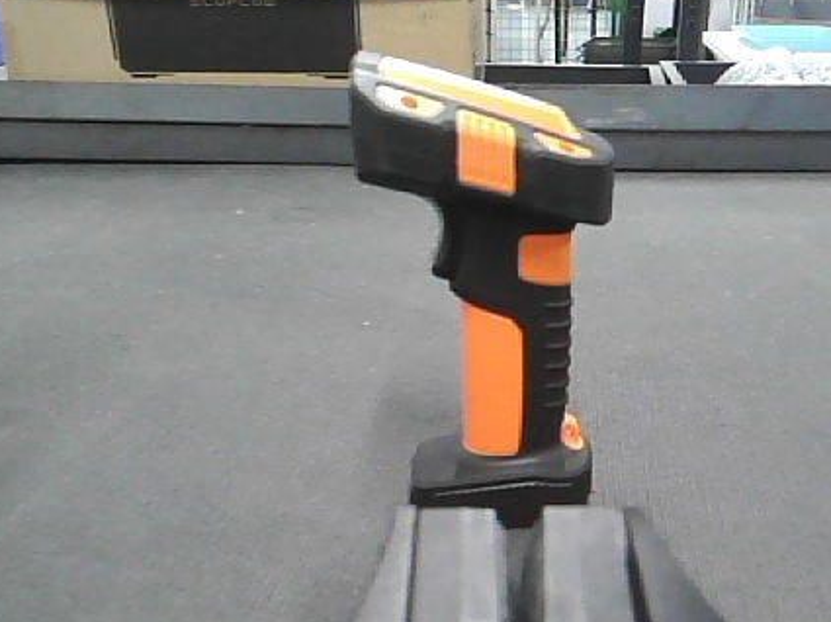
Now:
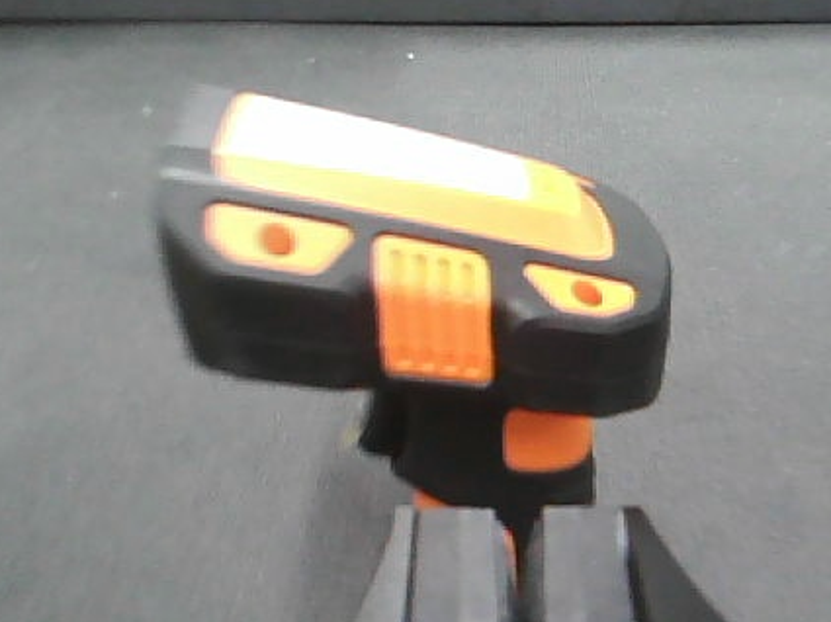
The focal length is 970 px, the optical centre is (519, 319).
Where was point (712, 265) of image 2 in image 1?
[671, 300]
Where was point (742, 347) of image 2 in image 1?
[688, 340]
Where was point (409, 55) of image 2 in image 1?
hidden
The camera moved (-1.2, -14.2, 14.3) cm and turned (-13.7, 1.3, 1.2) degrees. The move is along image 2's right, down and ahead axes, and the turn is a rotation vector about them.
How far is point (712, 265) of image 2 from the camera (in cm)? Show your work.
Match in image 1: (671, 300)
Lens distortion: small
Without the rotation = (671, 300) rotated by (13.7, -1.3, -1.2) degrees = (650, 60)
Shift in y = 60 − 265 = -205 px
Pixels from centre = 60 − 319 = -259 px
Depth = (focal length × move down − pixels from centre × move ahead) ÷ shift = (970 × (-14.2) − (-259) × 14.3) ÷ (-205) = (-13774 − (-3703.7)) ÷ (-205) = -10070.3 ÷ (-205) = 49.1 cm
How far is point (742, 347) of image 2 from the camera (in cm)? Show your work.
Match in image 1: (688, 340)
Lens distortion: small
Without the rotation = (688, 340) rotated by (13.7, -1.3, -1.2) degrees = (667, 102)
Shift in y = 102 − 347 = -245 px
Pixels from centre = 102 − 319 = -217 px
Depth = (focal length × move down − pixels from centre × move ahead) ÷ shift = (970 × (-14.2) − (-217) × 14.3) ÷ (-245) = (-13774 − (-3103.1)) ÷ (-245) = -10670.9 ÷ (-245) = 43.6 cm
